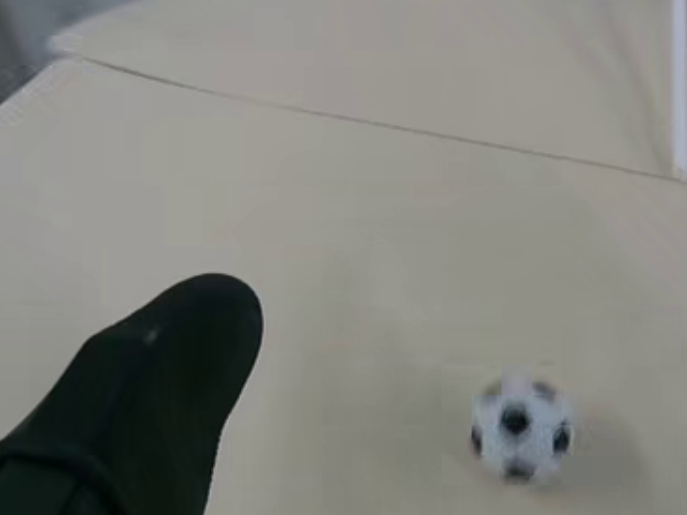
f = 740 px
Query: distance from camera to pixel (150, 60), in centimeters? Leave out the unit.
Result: 35.1
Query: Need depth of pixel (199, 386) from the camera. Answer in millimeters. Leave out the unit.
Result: 89
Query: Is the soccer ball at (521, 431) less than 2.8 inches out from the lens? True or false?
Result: false
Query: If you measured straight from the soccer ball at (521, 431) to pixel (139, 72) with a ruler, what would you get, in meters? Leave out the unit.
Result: 0.250
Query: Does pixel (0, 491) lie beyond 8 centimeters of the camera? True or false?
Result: false
